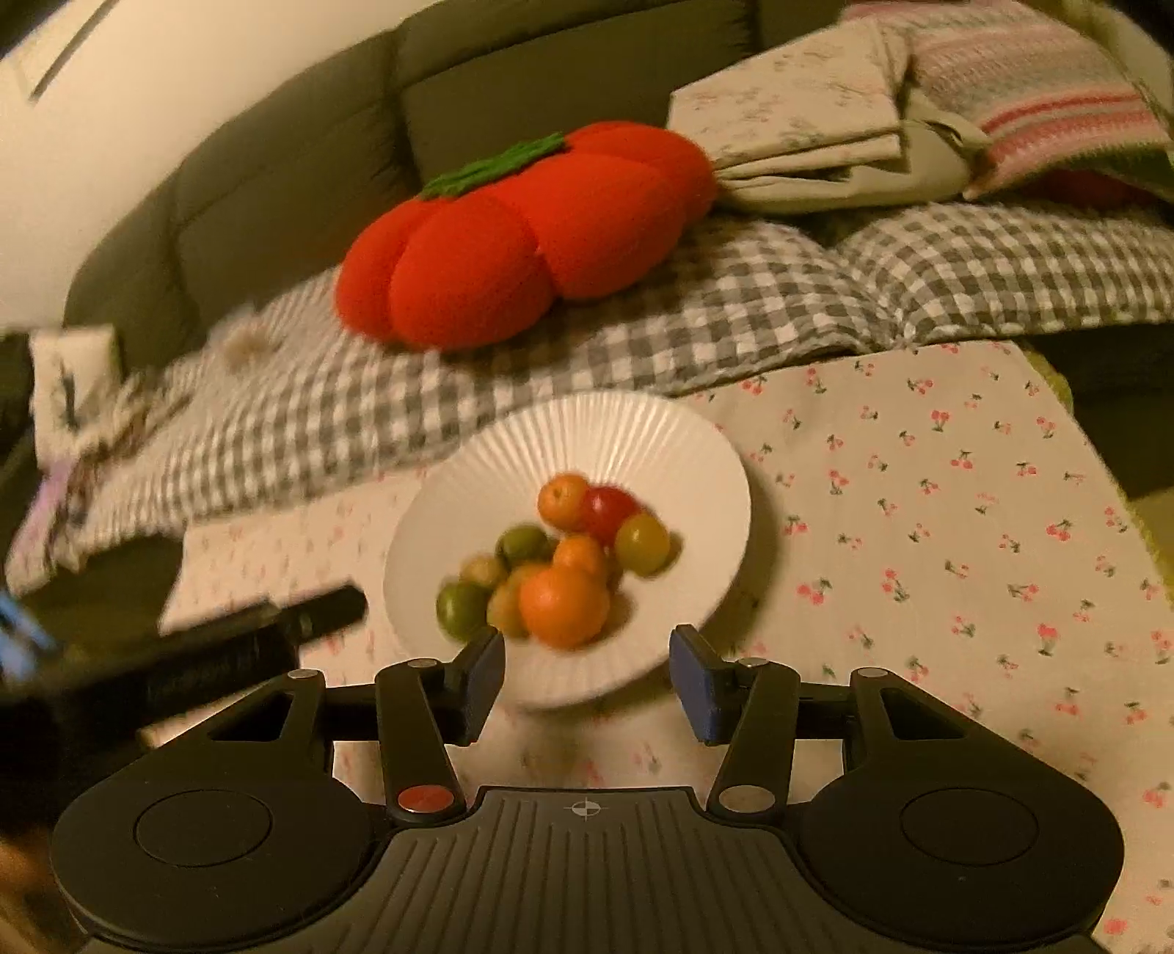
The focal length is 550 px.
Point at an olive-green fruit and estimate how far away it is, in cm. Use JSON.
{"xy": [643, 542], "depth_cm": 26.8}
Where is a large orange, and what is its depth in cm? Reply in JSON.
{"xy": [563, 606], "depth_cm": 24.1}
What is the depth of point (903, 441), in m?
0.297
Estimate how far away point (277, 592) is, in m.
0.390
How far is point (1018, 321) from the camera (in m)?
0.312
